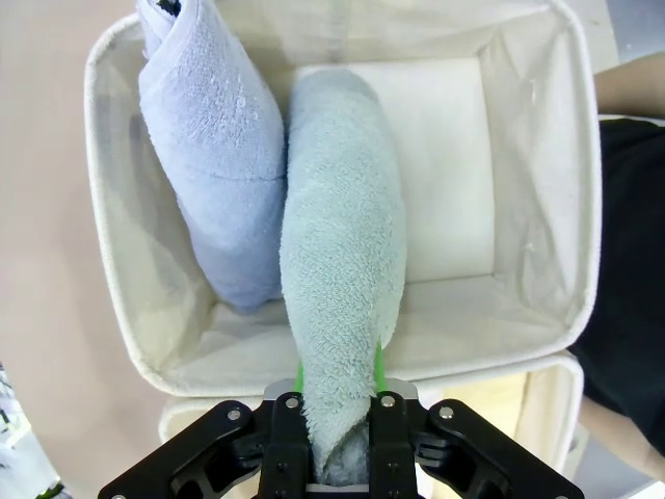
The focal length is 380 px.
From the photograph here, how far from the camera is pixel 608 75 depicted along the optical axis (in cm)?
31.2

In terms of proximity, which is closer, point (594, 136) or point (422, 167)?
point (594, 136)

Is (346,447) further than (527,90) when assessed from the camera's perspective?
No

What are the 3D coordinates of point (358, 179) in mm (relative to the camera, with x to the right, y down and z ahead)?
(11, -33, 155)

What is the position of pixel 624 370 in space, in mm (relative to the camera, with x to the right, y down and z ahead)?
(255, 98, 249)

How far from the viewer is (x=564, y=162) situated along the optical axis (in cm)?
20.1

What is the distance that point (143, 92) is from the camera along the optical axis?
0.445 feet

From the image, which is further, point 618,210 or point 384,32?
point 618,210

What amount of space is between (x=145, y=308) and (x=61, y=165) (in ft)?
0.72

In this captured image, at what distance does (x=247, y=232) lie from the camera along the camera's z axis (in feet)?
0.75

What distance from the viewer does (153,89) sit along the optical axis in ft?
0.44

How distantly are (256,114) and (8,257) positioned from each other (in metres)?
0.38

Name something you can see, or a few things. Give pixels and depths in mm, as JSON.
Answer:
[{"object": "bin", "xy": [582, 208], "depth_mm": 194}, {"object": "periwinkle towel", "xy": [213, 156], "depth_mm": 175}]

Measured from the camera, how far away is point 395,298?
0.453 ft

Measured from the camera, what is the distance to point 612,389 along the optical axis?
27.1 centimetres

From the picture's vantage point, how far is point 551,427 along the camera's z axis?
0.792ft

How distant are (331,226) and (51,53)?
0.38m

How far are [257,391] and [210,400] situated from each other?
0.03 m
